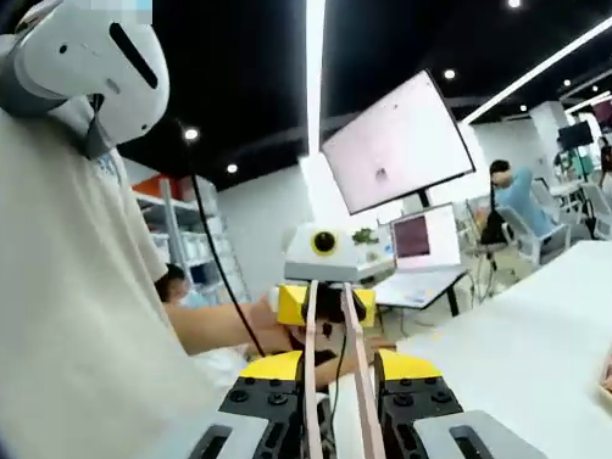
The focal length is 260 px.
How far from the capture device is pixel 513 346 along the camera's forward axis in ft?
1.283

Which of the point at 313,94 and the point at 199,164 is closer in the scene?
the point at 313,94

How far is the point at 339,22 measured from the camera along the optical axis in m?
1.870

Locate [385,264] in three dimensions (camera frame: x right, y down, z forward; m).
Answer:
(0.666, 0.299, 2.078)

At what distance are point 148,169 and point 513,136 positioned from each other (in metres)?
7.059

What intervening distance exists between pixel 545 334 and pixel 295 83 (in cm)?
316.9

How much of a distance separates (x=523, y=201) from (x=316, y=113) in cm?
247.3

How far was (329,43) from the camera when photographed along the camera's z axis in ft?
7.104

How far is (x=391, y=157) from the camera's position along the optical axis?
83.6 centimetres

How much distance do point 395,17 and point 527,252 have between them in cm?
252.0

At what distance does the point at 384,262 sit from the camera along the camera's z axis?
83.24 inches

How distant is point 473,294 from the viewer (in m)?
2.231

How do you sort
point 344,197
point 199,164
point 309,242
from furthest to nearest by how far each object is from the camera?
point 199,164 → point 344,197 → point 309,242

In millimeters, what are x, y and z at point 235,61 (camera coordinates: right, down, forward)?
(-754, -1659, 2114)

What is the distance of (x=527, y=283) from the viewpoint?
0.624 m

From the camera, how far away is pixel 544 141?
3.655m

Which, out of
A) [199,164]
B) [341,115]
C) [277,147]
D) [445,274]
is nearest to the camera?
[445,274]

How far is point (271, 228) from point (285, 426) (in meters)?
4.929

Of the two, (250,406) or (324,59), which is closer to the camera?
(250,406)

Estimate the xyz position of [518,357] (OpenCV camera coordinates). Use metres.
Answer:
(0.431, 0.271, 0.349)

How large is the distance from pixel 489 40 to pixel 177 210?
415.1 cm

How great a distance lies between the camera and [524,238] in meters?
1.455

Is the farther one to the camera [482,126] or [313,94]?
[482,126]
